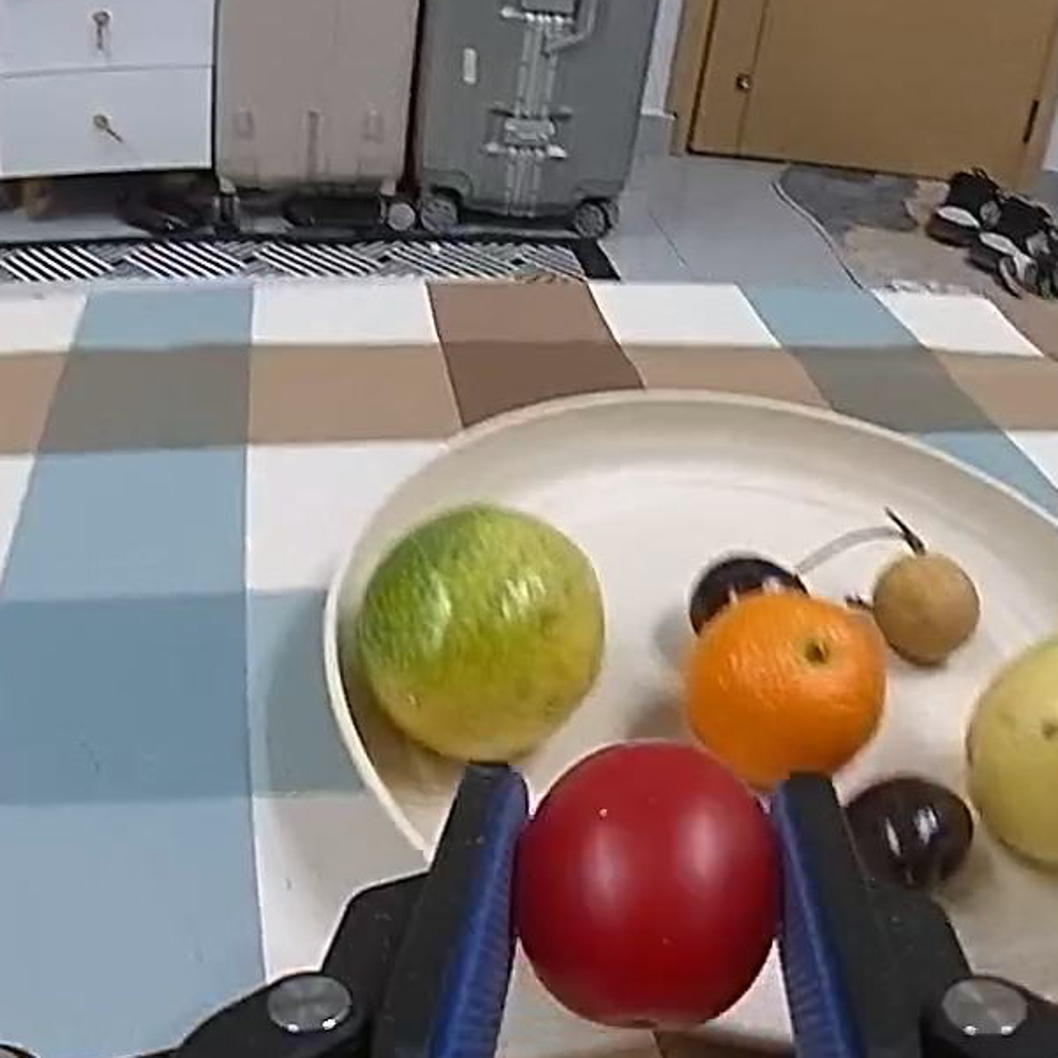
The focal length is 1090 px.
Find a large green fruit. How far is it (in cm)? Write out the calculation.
Location: (476, 632)
Opposite edges: (392, 719), (571, 541)
Apparent span = sqrt((571 - 392)^2 + (719 - 541)^2) = 252 px
Physical span: about 4.7 cm
Depth = focal length * physical span / apparent span = 1090 * 4.7 / 252 = 20.3 cm
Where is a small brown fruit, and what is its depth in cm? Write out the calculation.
Location: (926, 609)
Opposite edges: (888, 566), (962, 646)
Apparent span = sqrt((962 - 888)^2 + (646 - 566)^2) = 109 px
Physical span: about 2.7 cm
Depth = focal length * physical span / apparent span = 1090 * 2.7 / 109 = 27.0 cm
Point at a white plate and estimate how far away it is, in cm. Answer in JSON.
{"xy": [662, 482], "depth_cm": 30.0}
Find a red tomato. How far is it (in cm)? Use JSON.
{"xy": [642, 887], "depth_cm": 10.3}
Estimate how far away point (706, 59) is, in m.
2.101
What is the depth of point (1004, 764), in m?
0.201
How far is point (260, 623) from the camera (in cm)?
24.6
